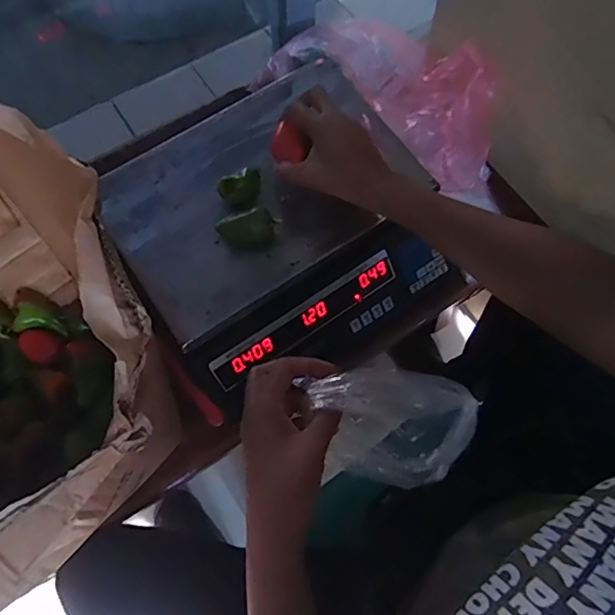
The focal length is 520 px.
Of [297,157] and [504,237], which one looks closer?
[504,237]

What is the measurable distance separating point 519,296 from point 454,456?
14.2 cm

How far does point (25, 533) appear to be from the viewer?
14.53 inches

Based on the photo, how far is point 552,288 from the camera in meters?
0.411

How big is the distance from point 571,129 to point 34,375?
0.632m

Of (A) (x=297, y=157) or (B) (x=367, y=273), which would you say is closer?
(A) (x=297, y=157)

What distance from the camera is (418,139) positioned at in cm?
63.8

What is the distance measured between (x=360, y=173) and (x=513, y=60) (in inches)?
9.15

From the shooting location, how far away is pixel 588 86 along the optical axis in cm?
50.7

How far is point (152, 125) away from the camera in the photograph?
117.5 centimetres

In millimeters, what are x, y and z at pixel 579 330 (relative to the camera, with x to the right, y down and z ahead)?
(211, 18, 401)

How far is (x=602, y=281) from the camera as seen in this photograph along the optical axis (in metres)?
0.388

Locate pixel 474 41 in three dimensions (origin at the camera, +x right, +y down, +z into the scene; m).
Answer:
(0.190, -0.302, 0.588)

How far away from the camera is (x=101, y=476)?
37.4cm

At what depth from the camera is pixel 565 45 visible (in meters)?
0.494

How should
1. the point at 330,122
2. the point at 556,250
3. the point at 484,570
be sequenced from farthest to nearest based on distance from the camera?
the point at 330,122, the point at 556,250, the point at 484,570

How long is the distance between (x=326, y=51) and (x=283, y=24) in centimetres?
12.8

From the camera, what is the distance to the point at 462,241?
44.7 centimetres

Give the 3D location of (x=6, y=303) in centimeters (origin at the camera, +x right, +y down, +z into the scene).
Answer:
(-33.6, -0.5, 57.8)

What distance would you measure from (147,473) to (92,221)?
23.3cm

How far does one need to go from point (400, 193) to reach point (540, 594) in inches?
13.04

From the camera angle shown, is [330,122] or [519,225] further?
[330,122]

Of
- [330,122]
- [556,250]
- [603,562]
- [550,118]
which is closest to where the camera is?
[603,562]
